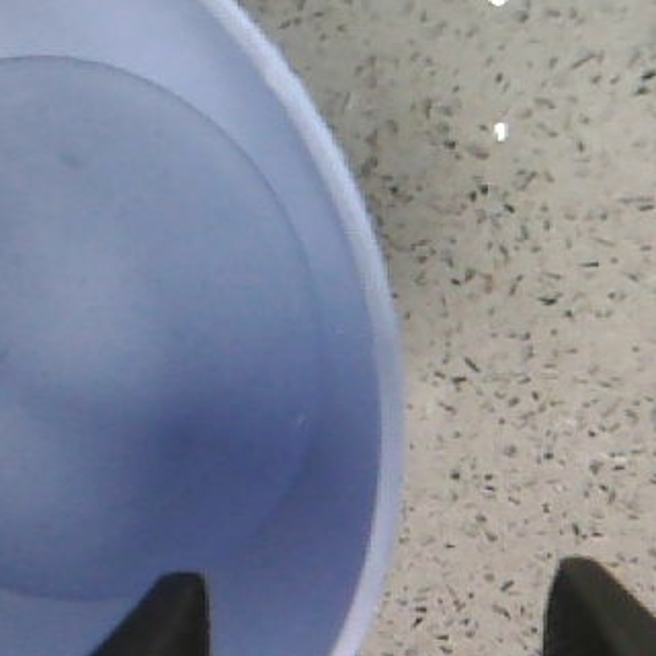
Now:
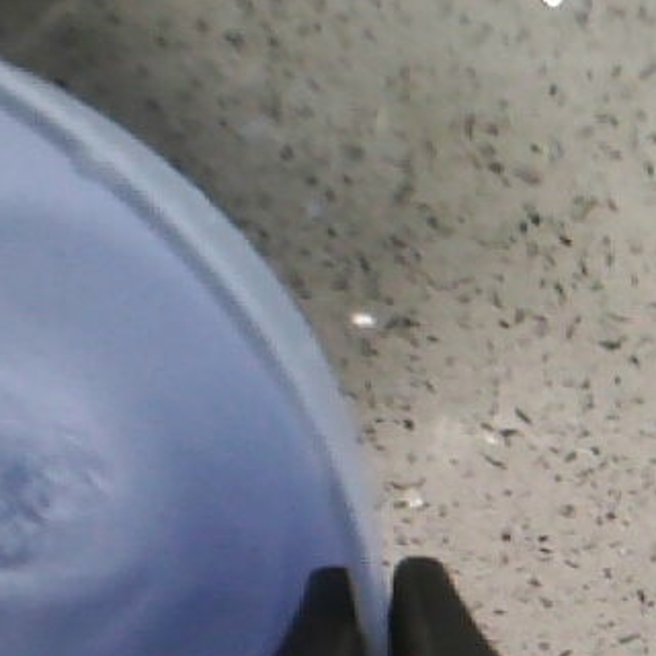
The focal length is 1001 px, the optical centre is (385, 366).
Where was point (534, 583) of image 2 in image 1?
[480, 518]
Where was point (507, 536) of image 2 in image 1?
[456, 474]
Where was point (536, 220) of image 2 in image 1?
[483, 189]
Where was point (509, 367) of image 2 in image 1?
[459, 320]
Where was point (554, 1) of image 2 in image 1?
[499, 2]
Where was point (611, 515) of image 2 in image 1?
[549, 455]
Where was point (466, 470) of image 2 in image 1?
[421, 414]
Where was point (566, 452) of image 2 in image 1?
[509, 397]
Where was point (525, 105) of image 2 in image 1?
[475, 90]
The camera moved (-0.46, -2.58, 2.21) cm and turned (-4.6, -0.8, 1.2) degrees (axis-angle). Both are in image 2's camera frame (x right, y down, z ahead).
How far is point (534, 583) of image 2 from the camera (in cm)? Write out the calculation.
Match in image 1: (480, 518)
Lens distortion: small
Without the rotation = (480, 518) rotated by (4.6, 0.8, -1.2) degrees = (496, 435)
Parallax in y = 435 - 583 = -148 px
Pixels from centre = 435 - 366 = 69 px
Depth = (focal length × move down - pixels from centre × move ahead) / parallax = (1001 × (-2.58) - 69 × 2.21) / (-148) = (-2582.58 - 152.49) / (-148) = -2735.07 / (-148) = 18.5 cm
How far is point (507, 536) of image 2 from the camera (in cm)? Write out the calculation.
Match in image 1: (456, 474)
Lens distortion: small
Without the rotation = (456, 474) rotated by (4.6, 0.8, -1.2) degrees = (471, 392)
Parallax in y = 392 - 536 = -144 px
Pixels from centre = 392 - 366 = 26 px
Depth = (focal length × move down - pixels from centre × move ahead) / parallax = (1001 × (-2.58) - 26 × 2.21) / (-144) = (-2582.58 - 57.46) / (-144) = -2640.04 / (-144) = 18.3 cm
